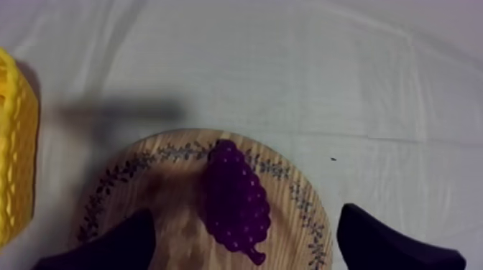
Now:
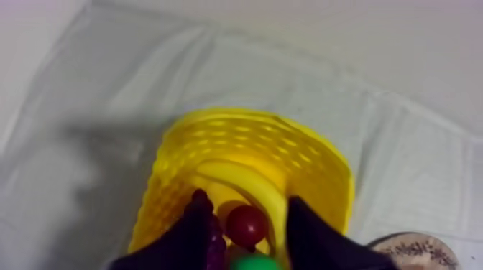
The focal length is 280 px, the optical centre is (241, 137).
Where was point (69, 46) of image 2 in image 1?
out of view
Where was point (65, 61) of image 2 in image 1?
out of view
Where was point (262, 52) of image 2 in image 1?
out of view
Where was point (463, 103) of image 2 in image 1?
out of view
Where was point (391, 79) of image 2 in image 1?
out of view
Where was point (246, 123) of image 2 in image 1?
out of view
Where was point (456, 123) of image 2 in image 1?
out of view
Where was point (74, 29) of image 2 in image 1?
out of view
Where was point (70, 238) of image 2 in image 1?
out of view
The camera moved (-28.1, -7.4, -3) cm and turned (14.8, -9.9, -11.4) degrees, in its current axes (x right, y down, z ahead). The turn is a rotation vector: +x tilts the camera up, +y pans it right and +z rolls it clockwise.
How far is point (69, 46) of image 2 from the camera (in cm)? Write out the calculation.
Same point in image 1: out of view, so can't triangulate
Estimated depth ≈ 41.7 cm
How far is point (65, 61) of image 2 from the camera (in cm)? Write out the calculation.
Same point in image 1: out of view, so can't triangulate
Estimated depth ≈ 40.7 cm
